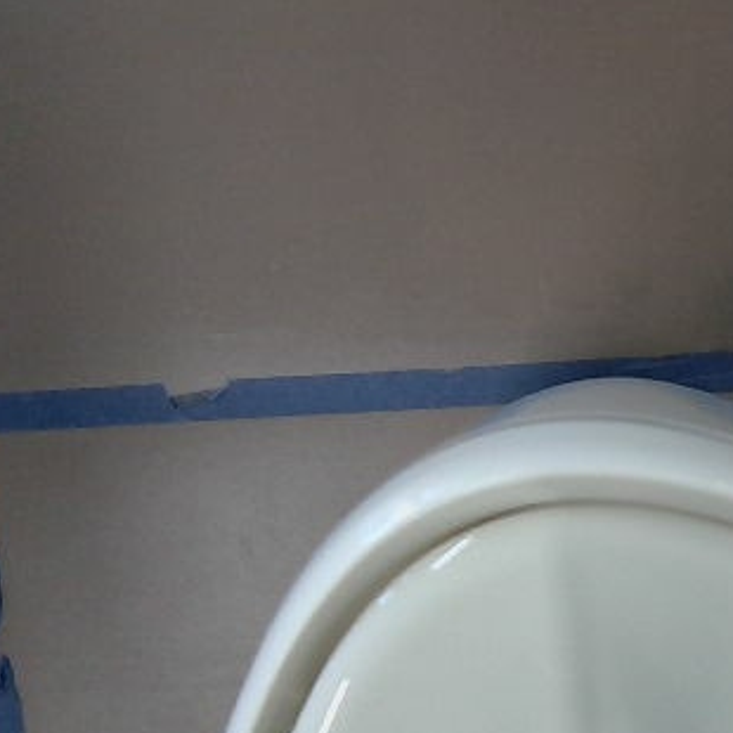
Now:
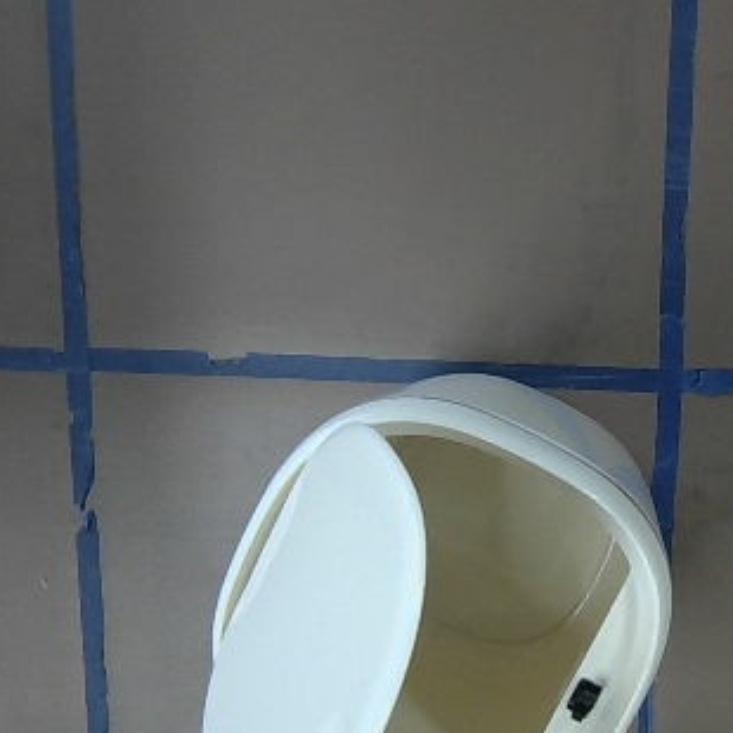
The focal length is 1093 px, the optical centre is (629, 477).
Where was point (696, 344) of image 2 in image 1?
out of view
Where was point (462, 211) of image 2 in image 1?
[562, 108]
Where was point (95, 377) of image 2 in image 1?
out of view
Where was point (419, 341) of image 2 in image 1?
[508, 334]
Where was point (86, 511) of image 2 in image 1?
out of view
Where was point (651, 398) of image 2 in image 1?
out of view
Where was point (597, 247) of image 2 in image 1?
out of view
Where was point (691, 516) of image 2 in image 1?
out of view
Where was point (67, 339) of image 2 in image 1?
out of view
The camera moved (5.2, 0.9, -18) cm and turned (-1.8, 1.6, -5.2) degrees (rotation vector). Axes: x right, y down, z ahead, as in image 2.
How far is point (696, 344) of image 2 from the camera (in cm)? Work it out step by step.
Match in image 1: out of view, so can't triangulate
Depth ≈ 44.7 cm
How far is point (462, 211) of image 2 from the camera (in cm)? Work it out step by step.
Match in image 1: (562, 108)
Lens distortion: small
Corrected for the turn = (562, 108) rotated by (1.8, -1.6, 5.2) degrees = (566, 63)
Disparity in y = 63 − 211 = -148 px
Pixels from centre = 63 − 477 = -414 px
Depth = (focal length × move down − pixels from centre × move ahead) ÷ disparity = (1093 × 0.9 − (-414) × (-18)) ÷ (-148) = (983.7 − 7452) ÷ (-148) = -6468.3 ÷ (-148) = 43.7 cm
